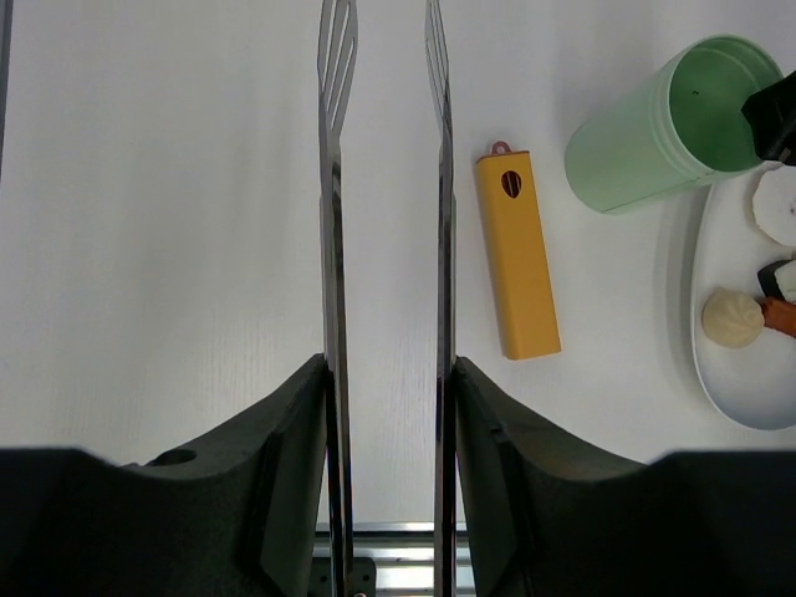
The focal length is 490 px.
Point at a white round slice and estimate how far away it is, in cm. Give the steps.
Pixel: (775, 198)
Endpoints: (774, 169), (774, 240)
Size in the image = 240 - 169 = 71 px
Real size ≈ 7.6 cm
Distance from the camera = focal length × real size / size in the image = 490 × 7.6 / 71 = 52.5 cm
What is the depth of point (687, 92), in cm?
39.9
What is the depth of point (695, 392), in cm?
52.0
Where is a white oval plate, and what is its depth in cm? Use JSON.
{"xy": [748, 382], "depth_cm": 52.0}
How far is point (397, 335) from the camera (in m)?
0.477
